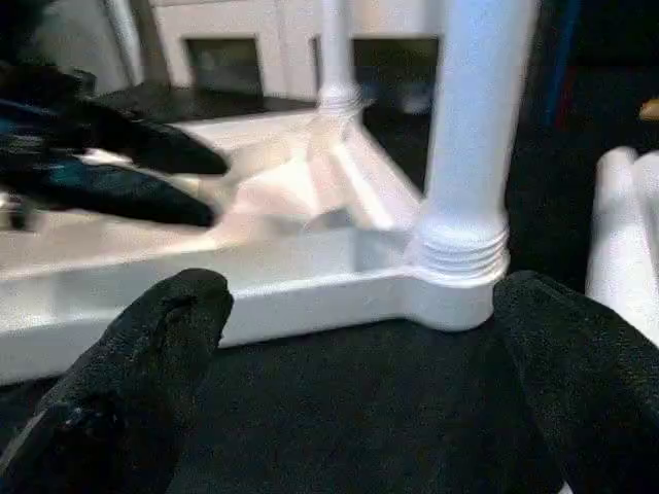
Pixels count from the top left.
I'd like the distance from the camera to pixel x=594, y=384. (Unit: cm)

Approximately 6.7cm.

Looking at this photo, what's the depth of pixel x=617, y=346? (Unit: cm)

6.7cm, roughly.

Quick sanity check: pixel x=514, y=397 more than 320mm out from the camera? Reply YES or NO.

NO.

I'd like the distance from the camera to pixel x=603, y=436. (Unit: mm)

About 65mm from the camera.

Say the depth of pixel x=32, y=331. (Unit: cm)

I'd estimate 22.1cm.

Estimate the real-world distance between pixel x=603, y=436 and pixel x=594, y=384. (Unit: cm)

Estimated: 0.8cm.

